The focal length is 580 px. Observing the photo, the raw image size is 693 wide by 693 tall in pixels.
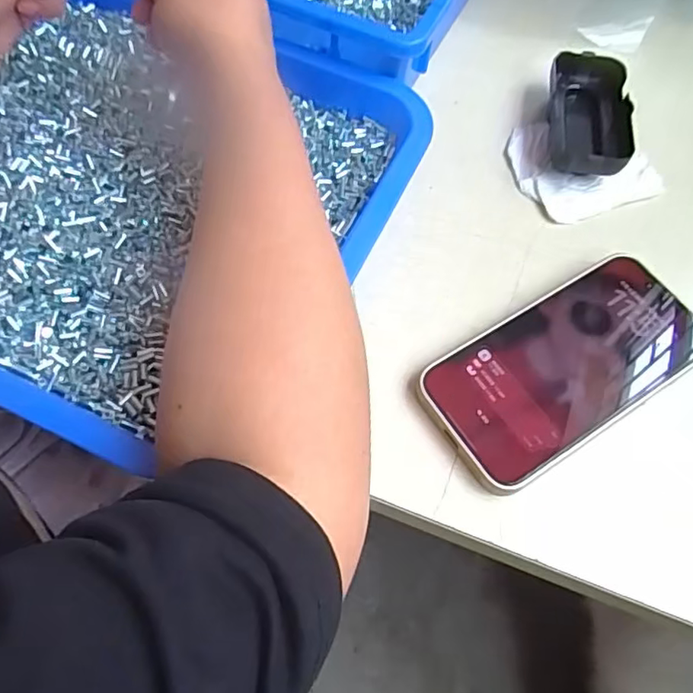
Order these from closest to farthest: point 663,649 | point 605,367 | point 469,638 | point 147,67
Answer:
point 605,367 < point 147,67 < point 663,649 < point 469,638

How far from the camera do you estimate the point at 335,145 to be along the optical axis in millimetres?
399

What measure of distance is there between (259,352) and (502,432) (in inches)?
5.80

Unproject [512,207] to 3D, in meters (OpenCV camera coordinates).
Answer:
(0.112, -0.093, 0.390)

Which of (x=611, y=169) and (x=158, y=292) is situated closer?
(x=158, y=292)

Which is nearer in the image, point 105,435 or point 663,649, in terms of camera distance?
point 105,435

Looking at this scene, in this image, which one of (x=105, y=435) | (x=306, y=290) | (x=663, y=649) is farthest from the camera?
(x=663, y=649)

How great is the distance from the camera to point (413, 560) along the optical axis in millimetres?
960

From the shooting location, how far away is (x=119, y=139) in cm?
37.9

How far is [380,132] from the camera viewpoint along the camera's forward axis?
0.40m

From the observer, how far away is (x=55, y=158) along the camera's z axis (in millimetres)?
359

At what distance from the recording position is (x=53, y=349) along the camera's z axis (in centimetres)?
31.0

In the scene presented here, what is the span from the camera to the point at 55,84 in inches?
15.87

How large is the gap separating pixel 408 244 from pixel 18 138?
9.93 inches

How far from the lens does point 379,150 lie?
0.39 m

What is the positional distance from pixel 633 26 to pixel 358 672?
92.7cm

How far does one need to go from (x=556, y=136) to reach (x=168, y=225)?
0.27m

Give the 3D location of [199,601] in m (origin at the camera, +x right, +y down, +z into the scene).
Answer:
(-0.039, 0.068, 0.155)

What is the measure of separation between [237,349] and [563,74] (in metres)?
0.36

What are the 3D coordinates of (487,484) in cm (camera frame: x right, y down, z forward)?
(7.1, 7.0, 29.3)

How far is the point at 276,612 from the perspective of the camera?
166 mm

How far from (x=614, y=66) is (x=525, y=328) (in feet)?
0.77

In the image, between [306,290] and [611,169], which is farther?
[611,169]
